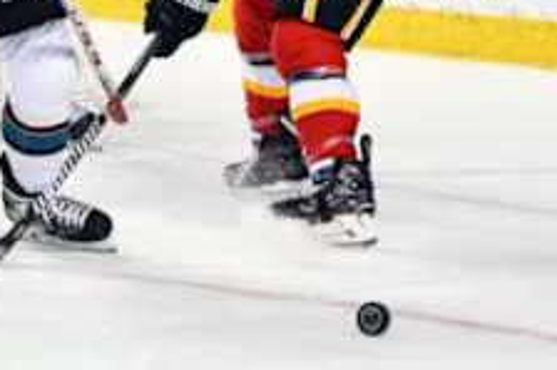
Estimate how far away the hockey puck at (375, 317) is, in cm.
663.8
